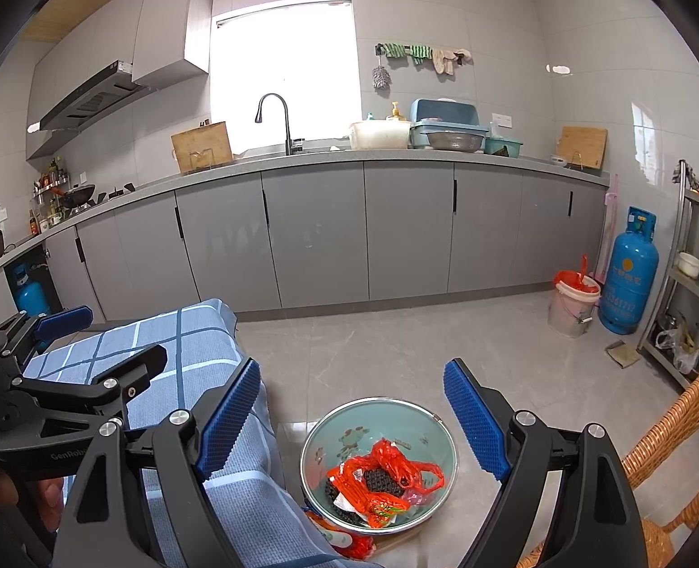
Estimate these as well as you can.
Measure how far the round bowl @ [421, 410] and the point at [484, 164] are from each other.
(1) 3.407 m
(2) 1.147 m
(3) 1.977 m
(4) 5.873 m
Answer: 2
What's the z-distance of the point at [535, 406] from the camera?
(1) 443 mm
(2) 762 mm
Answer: 2
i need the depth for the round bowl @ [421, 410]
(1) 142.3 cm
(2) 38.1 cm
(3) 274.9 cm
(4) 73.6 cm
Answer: 2
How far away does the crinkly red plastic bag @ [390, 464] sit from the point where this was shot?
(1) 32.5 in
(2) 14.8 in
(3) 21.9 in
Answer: 2
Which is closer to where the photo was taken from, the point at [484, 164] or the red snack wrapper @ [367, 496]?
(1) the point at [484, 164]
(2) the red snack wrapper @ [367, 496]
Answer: 2
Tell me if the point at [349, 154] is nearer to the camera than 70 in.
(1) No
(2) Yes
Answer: 2
